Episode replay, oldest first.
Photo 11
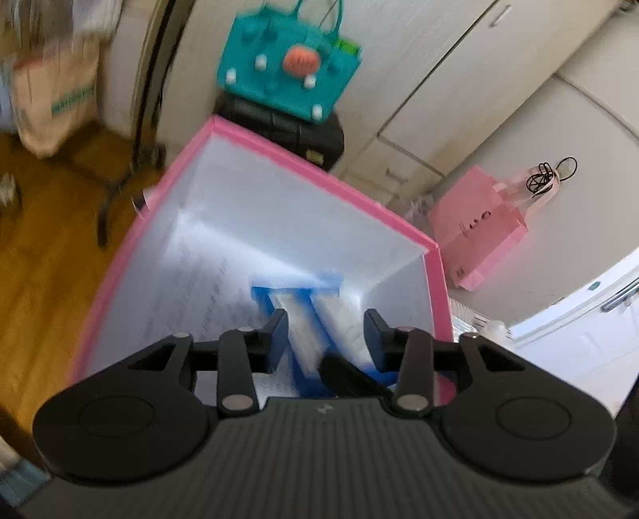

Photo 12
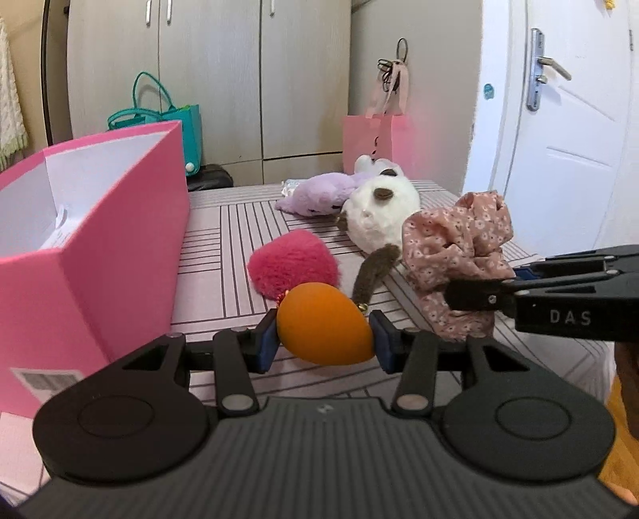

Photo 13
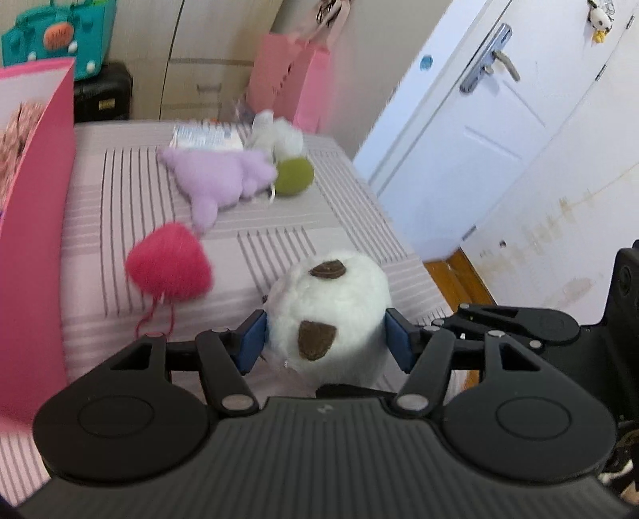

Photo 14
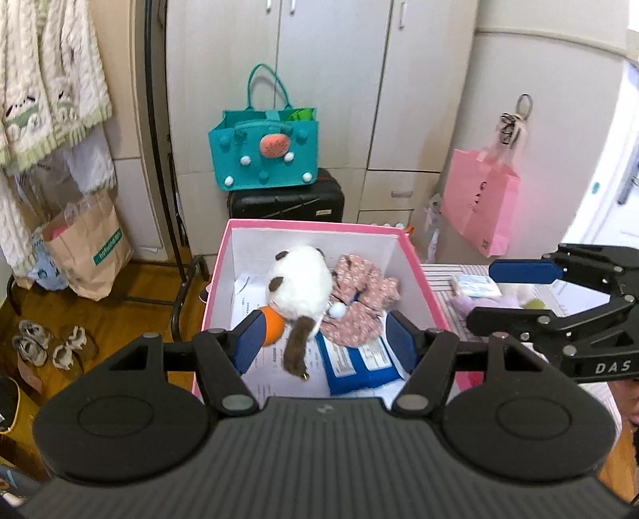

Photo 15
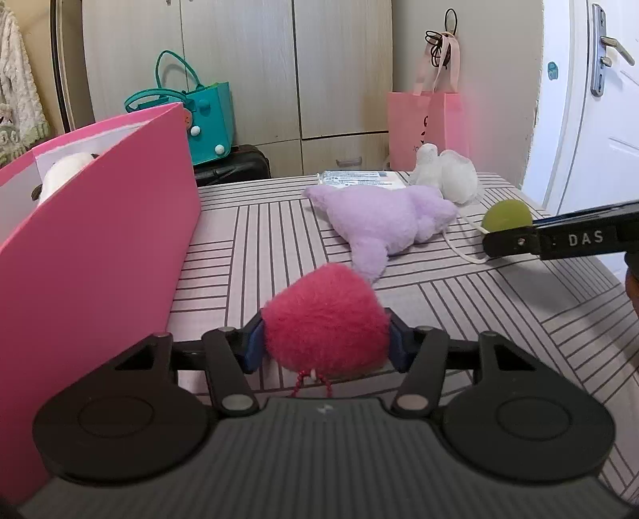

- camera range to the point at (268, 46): 77.1 cm
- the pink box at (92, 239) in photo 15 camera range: 9.1 cm
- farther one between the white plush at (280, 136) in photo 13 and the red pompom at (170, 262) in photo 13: the white plush
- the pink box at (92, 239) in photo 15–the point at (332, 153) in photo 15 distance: 102.3 cm
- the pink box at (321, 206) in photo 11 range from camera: 22.0 cm
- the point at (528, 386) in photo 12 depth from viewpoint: 5.5 cm
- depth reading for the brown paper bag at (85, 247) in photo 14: 79.6 cm
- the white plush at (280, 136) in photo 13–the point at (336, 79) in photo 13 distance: 46.1 cm
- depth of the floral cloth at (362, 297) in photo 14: 34.8 cm
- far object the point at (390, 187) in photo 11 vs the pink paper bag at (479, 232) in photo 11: the point at (390, 187) in photo 11
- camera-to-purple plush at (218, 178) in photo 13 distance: 25.9 cm
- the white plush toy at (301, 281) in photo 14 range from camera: 30.3 cm
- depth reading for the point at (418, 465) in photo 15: 3.9 cm
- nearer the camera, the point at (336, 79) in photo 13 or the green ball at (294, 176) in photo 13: the green ball at (294, 176) in photo 13
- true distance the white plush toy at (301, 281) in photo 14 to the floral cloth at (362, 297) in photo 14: 8.5 cm
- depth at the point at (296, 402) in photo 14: 5.7 cm
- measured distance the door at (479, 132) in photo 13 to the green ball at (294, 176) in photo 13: 71.8 cm
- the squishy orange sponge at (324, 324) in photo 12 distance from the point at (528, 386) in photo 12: 8.9 cm
